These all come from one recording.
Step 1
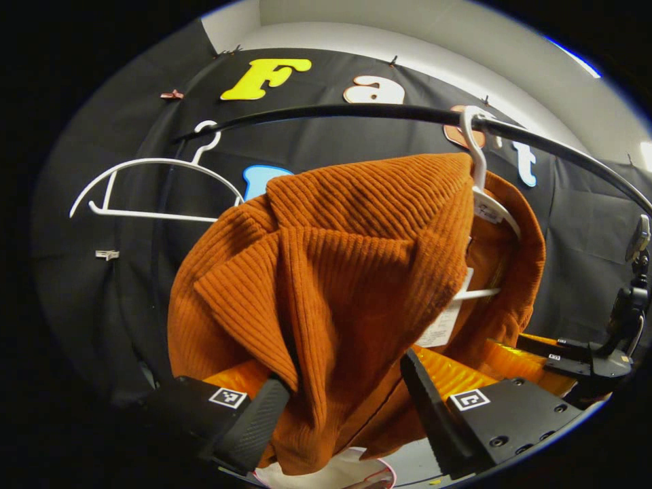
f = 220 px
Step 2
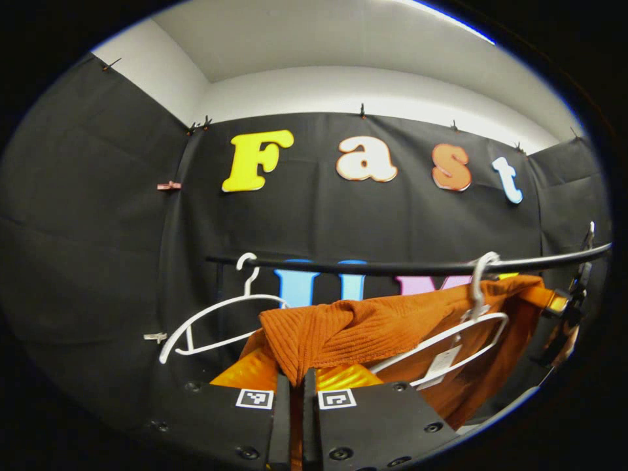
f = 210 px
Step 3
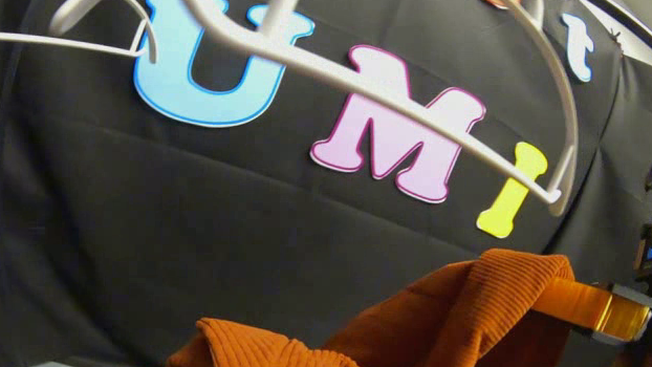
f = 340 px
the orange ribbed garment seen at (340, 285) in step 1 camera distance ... 10.0 centimeters
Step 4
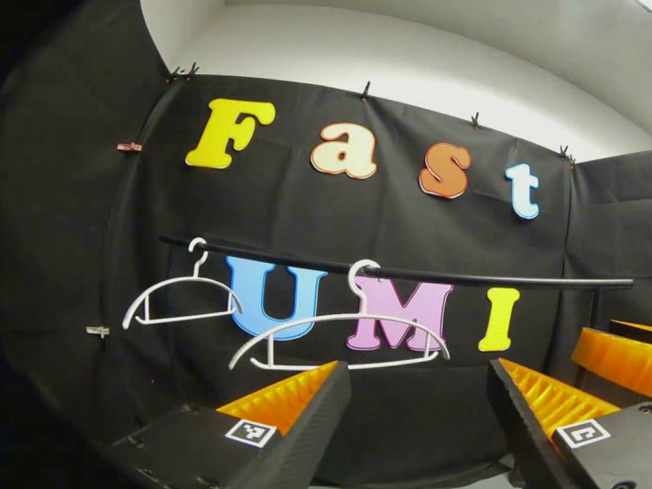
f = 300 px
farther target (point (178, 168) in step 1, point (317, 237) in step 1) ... point (178, 168) in step 1
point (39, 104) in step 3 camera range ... 49.0 centimeters
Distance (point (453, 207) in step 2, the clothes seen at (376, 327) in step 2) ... 78.8 centimeters
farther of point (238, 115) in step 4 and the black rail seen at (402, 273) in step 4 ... point (238, 115) in step 4
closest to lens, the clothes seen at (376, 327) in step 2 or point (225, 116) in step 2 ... the clothes seen at (376, 327) in step 2
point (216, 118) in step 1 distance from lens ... 59.2 centimeters
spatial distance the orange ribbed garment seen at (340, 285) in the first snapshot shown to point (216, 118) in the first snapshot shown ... 84.2 centimeters
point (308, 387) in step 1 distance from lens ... 9.4 centimeters
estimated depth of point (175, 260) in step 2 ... 73.9 centimeters
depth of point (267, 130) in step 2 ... 83.7 centimeters
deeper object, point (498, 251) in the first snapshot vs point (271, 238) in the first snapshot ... point (498, 251) in the first snapshot
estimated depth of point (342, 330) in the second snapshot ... 11.3 centimeters
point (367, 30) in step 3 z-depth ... 62.4 centimeters
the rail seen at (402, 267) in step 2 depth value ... 23.5 centimeters
